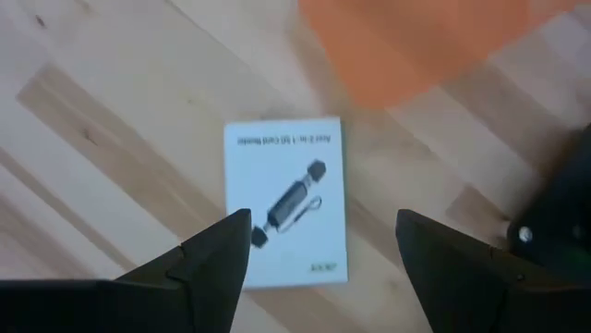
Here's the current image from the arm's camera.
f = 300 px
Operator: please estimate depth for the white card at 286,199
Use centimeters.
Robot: 22
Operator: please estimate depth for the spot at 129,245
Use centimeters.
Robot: 22
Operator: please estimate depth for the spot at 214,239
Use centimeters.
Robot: 8
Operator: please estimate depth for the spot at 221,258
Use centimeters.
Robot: 8
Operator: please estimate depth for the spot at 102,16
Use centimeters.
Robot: 23
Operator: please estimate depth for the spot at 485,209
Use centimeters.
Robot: 23
